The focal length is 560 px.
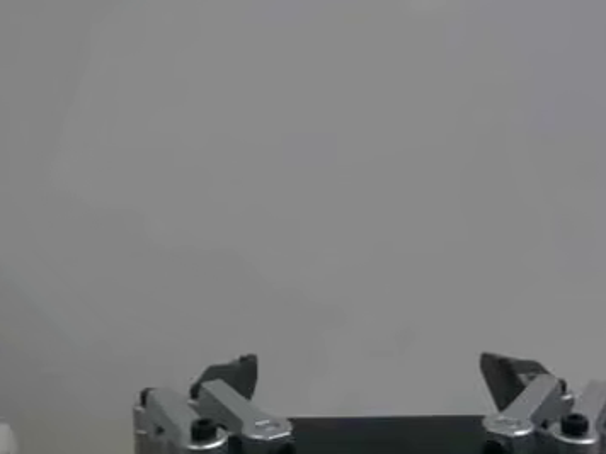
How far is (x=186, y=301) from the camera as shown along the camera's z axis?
2.097ft

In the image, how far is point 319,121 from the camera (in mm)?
614

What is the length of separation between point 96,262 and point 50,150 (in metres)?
0.139

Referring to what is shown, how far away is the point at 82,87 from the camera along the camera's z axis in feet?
2.144

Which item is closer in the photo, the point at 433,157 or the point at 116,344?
the point at 433,157

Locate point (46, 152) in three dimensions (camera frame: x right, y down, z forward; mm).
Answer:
(-292, -85, 661)

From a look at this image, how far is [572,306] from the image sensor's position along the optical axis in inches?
22.67

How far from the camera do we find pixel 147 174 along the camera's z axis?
2.111 ft

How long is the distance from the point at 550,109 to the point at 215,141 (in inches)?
14.37

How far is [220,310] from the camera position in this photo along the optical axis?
24.95 inches

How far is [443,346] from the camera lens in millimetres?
597

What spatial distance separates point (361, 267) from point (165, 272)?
22.1cm

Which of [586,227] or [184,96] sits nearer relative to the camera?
[586,227]

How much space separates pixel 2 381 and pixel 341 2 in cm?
58.4

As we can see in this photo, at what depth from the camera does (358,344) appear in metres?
0.611

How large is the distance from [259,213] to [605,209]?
1.218ft

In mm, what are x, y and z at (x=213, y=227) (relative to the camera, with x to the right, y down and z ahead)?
(-98, 0, 633)

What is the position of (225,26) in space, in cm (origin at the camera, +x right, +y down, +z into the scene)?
(-8.5, -22.2, 62.9)

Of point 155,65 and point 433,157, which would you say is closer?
point 433,157

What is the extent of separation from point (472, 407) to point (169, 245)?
380mm

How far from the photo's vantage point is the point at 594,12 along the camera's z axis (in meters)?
0.569
